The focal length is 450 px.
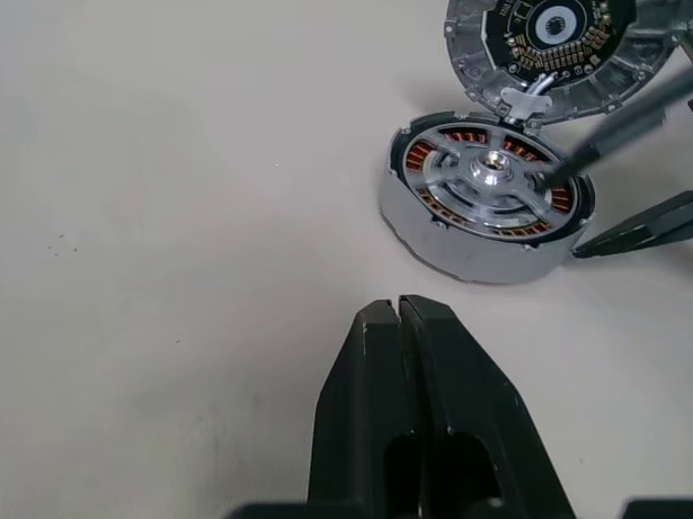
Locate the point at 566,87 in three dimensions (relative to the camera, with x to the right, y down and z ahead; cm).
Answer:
(9.5, -7.5, 19.1)

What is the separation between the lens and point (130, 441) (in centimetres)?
12.3

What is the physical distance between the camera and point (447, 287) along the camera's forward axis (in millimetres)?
180

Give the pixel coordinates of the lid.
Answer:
(556,35)

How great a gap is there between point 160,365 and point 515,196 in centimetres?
15.0

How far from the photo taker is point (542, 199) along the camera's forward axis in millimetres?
186

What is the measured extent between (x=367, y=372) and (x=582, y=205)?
0.509 feet

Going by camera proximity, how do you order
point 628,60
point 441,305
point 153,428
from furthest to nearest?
1. point 628,60
2. point 153,428
3. point 441,305

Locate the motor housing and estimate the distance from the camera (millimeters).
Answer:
[483, 203], 182 millimeters

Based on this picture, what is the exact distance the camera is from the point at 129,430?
125 millimetres

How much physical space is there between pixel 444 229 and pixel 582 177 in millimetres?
72

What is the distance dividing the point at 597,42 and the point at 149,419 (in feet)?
0.695

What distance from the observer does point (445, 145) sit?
0.199m

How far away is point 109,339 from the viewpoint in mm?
141

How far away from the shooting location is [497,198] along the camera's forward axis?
7.27 inches

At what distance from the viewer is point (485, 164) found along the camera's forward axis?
19.5 centimetres

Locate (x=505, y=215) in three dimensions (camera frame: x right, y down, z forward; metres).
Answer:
(0.064, -0.018, 0.180)

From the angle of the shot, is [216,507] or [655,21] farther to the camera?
[655,21]

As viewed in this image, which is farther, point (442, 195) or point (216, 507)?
point (442, 195)

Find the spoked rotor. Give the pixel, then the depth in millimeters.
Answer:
[490,167], 195 millimeters
